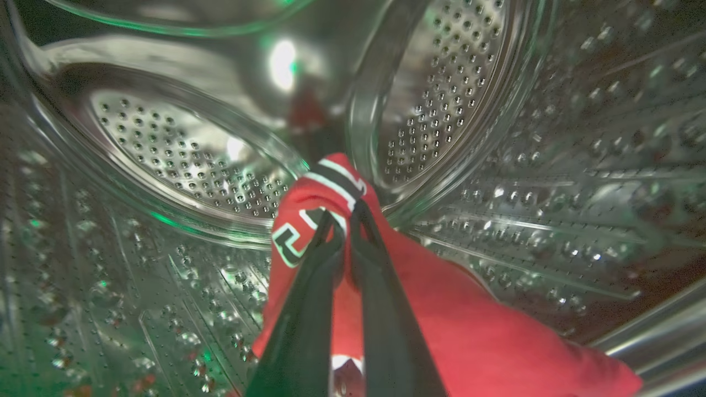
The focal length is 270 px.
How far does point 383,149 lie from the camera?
1.249 ft

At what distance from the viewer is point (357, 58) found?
29.1cm

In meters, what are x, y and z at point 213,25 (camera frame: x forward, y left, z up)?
(0.244, 0.125, 0.151)

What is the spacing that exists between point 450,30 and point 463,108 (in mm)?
95

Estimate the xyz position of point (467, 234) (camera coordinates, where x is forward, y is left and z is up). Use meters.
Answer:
(0.354, -0.151, -0.057)

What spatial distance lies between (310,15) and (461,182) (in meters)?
0.281

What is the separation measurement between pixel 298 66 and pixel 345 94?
0.061 meters

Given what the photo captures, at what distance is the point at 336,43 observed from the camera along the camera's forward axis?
10.94 inches

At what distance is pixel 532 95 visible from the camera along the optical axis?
31.6cm

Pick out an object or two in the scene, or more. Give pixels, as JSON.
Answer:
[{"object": "red garment", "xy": [440, 309]}, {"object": "drum", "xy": [182, 160]}]

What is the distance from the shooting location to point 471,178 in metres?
0.376

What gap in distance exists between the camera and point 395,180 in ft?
1.343

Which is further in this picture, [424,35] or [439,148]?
[439,148]

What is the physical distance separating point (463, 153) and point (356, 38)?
0.695 ft

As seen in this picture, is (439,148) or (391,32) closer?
(391,32)

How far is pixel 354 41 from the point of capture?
279mm

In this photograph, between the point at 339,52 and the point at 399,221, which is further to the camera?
the point at 399,221

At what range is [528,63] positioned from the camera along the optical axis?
310 mm
